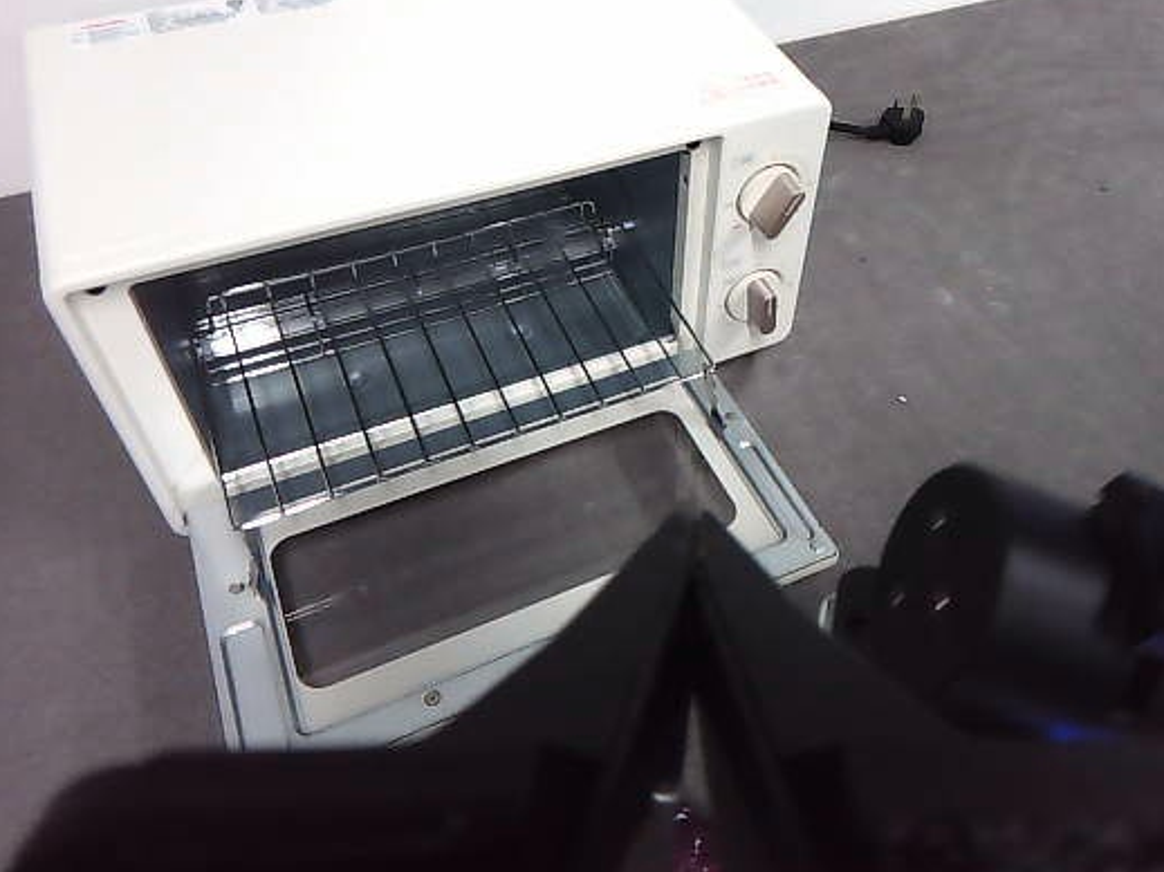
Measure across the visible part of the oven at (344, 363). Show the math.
Real size ≈ 36.4 cm
Endpoints: (99, 401), (799, 293)
Size in pixels = √((799 - 99)² + (401 - 293)²) = 708 px
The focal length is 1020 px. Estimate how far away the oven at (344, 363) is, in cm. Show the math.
Distance = focal length × real size / size in pixels = 1020 × 36.4 / 708 = 52.4 cm
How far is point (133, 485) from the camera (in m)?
0.577
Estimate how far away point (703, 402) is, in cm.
59.2
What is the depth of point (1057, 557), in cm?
25.6
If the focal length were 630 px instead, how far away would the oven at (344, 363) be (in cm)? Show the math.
Distance = focal length × real size / size in pixels = 630 × 36.4 / 708 = 32.4 cm
